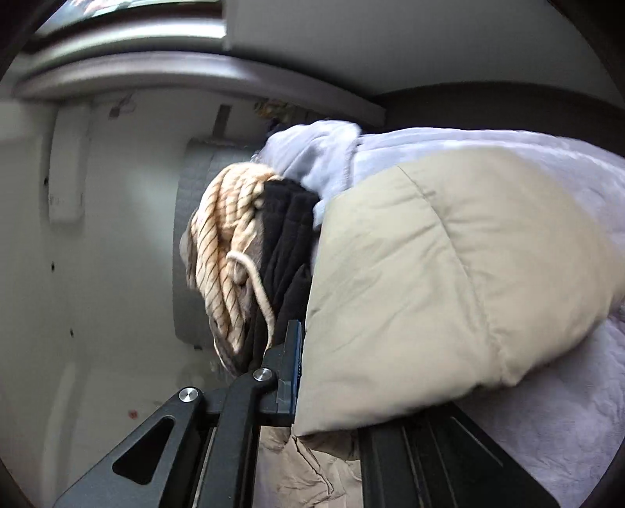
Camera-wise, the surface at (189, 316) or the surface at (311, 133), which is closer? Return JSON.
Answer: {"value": "surface at (311, 133)"}
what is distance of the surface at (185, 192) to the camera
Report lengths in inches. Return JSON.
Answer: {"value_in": 53.1}
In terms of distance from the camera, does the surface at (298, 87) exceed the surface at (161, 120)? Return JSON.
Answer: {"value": false}
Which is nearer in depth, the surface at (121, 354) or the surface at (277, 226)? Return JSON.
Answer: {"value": "surface at (277, 226)"}
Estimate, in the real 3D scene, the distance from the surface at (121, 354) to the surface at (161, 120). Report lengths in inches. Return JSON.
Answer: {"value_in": 83.0}
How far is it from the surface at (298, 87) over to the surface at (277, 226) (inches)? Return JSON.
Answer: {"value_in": 37.2}
